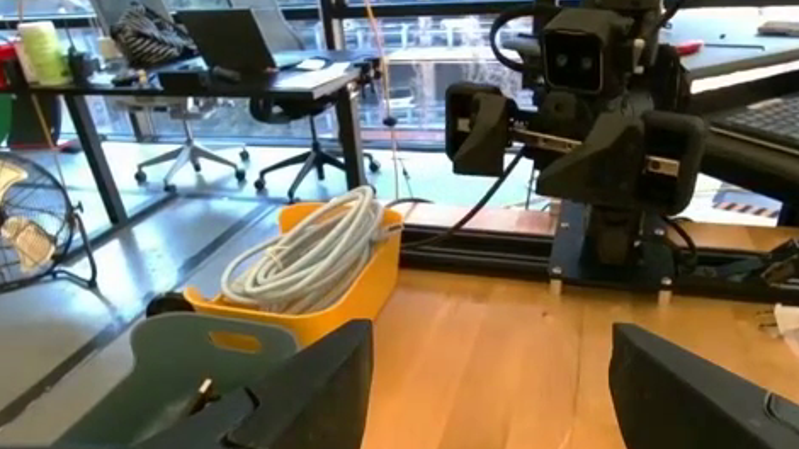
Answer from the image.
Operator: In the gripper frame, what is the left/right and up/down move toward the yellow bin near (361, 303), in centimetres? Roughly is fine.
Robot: Move the gripper 8 centimetres left and 16 centimetres down.
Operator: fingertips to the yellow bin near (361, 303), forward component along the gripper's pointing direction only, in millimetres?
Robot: 342 millimetres from the fingertips.
